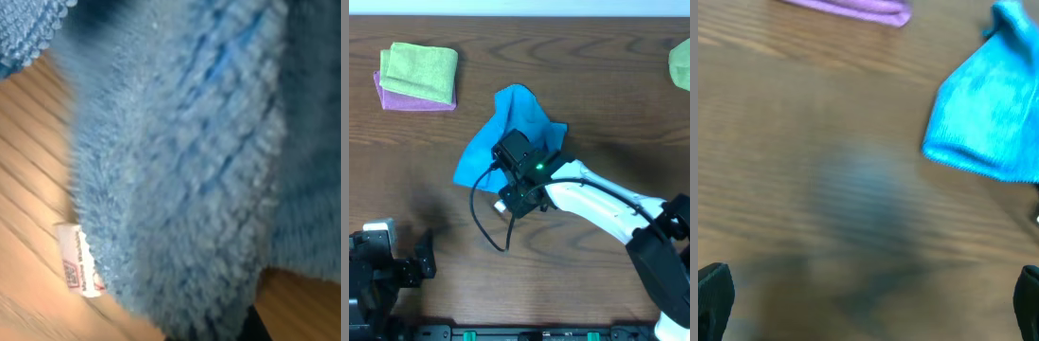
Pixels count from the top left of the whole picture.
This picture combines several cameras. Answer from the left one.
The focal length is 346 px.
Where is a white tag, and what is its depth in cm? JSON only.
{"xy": [76, 258], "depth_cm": 11.8}
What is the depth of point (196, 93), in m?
0.085
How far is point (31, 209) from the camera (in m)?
0.116
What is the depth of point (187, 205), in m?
0.083
